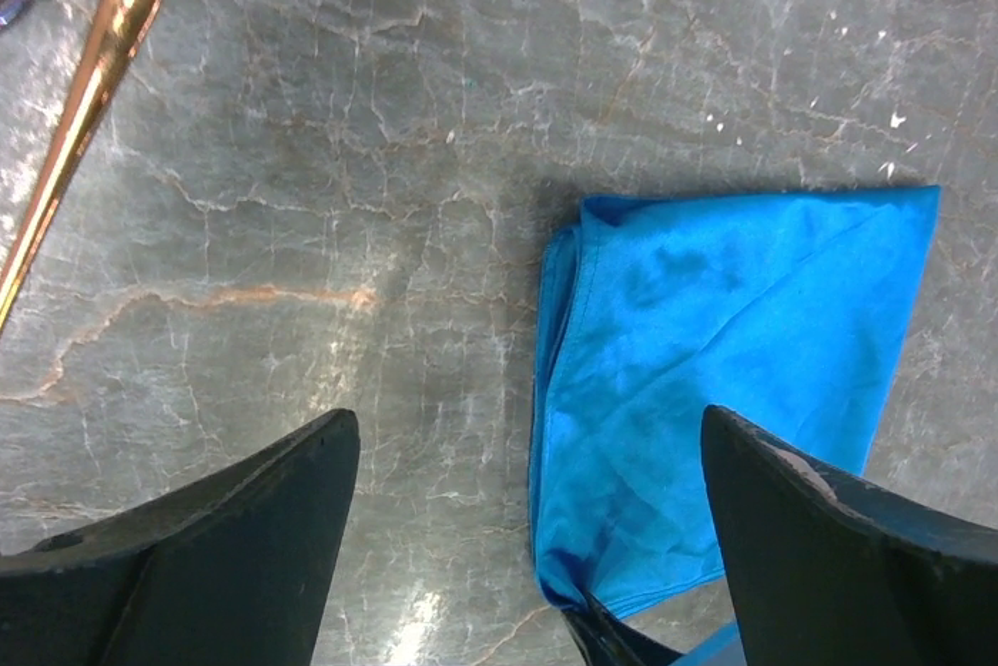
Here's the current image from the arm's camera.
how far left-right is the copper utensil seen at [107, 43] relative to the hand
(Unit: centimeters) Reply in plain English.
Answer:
Looks like 11.1 cm to the left.
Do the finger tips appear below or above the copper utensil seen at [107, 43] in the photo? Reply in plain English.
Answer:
The finger tips appear below the copper utensil seen at [107, 43] in the photo.
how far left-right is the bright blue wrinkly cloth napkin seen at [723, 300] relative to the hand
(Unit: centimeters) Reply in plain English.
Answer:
Looks like 9.1 cm to the right.
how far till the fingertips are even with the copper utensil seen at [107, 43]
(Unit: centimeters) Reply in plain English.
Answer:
Approximately 8.6 cm.
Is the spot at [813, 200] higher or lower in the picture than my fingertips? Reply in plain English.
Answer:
The spot at [813, 200] is higher in the picture.
